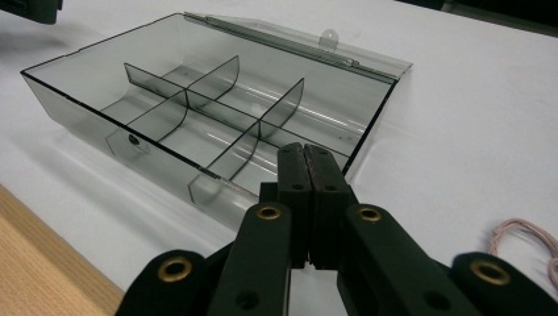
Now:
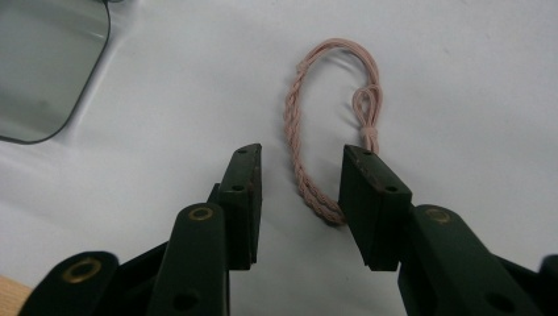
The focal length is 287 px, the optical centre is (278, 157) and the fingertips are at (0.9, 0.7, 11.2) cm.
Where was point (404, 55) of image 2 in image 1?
out of view
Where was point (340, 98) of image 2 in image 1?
[529, 264]
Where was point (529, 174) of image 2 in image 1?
out of view
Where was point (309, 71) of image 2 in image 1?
[501, 236]
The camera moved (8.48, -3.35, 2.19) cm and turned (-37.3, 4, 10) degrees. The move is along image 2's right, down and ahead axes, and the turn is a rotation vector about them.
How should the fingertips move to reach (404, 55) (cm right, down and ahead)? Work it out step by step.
Match in image 1: out of view, so can't triangulate
Estimated depth ≈ 12.3 cm
Right of the camera = (x - centre x) · depth / focal length = (404 - 278) · 12.3 / 287 = 5.4 cm
Down from the camera = (y - centre y) · depth / focal length = (55 - 157) · 12.3 / 287 = -4.4 cm
Offset = (right, down, depth) - fingertips = (5.4, -4.4, 12.3) - (0.9, 0.7, 11.2) = (4.5, -5.1, 1.1) cm
Between the fingers? no
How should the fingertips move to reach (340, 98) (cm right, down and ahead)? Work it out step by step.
Match in image 1: (529, 264)
Lens distortion: small
With the camera's turn undone = (529, 264) rotated by (37.3, -4, -10) degrees = (499, 27)
Shift in x = 499 - 340 = 159 px
Pixels from centre = 499 - 278 = 221 px
Depth = (focal length · move right - pixels from centre · move ahead) / shift = (287 · 8.48 - 221 · 2.19) / 159 = (2433.76 - 483.99) / 159 = 1949.77 / 159 = 12.3 cm
Right of the camera = (x - centre x) · depth / focal length = (340 - 278) · 12.3 / 287 = 2.7 cm
Down from the camera = (y - centre y) · depth / focal length = (98 - 157) · 12.3 / 287 = -2.5 cm
Offset = (right, down, depth) - fingertips = (2.7, -2.5, 12.3) - (0.9, 0.7, 11.2) = (1.8, -3.2, 1.1) cm
Between the fingers? no
